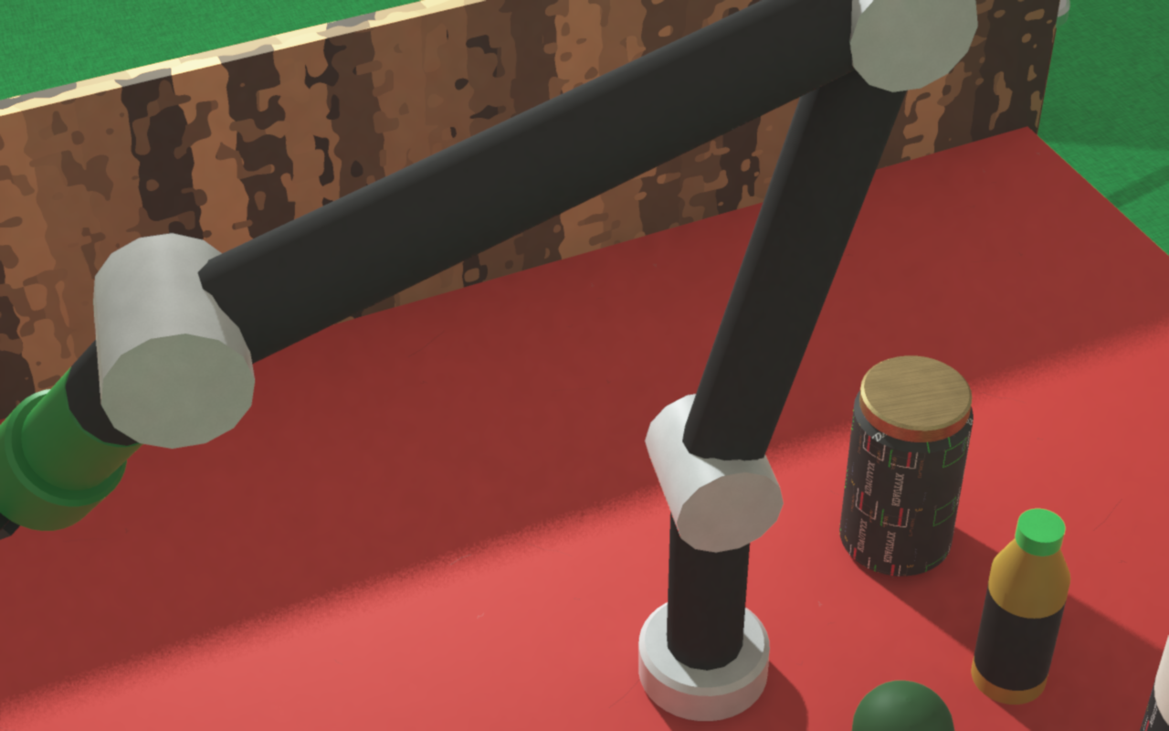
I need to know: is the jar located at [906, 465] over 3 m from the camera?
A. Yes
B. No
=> B.
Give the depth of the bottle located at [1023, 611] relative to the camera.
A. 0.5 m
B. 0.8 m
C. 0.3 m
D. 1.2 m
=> D.
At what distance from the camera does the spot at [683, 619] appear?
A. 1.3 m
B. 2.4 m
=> A.
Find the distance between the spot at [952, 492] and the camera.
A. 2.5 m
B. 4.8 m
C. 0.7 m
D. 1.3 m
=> D.
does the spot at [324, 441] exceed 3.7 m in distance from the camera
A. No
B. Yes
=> A.
